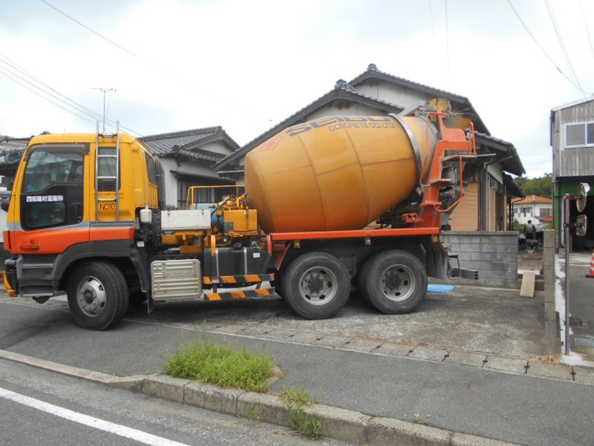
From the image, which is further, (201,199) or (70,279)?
(201,199)

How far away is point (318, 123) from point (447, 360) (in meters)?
3.95

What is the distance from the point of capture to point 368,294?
7.19 m

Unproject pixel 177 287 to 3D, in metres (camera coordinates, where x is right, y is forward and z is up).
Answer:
(-1.78, 6.77, -0.95)

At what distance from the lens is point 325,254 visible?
23.1ft

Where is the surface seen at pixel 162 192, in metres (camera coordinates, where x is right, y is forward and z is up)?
(-2.46, 8.30, 0.56)

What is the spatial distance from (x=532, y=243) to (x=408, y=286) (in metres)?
15.1

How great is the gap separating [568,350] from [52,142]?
721 centimetres

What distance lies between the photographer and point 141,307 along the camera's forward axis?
8297mm

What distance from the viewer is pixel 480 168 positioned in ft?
39.4

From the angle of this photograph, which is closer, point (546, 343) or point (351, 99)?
point (546, 343)

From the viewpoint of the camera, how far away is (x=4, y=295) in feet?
32.7

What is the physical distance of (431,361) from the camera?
479 cm

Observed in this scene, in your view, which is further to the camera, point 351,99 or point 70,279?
point 351,99

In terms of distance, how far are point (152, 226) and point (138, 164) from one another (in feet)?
3.22

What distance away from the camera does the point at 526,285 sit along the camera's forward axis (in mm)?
8734

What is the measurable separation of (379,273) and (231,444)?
4239 millimetres

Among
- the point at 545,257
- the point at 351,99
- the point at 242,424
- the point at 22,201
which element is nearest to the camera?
the point at 242,424

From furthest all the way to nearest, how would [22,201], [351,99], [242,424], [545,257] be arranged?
[351,99] → [22,201] → [545,257] → [242,424]

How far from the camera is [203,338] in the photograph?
600 centimetres

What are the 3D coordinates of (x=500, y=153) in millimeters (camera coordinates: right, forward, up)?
(5348, 11922, 1814)

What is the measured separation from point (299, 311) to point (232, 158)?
8487 millimetres

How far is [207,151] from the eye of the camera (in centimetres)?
1745
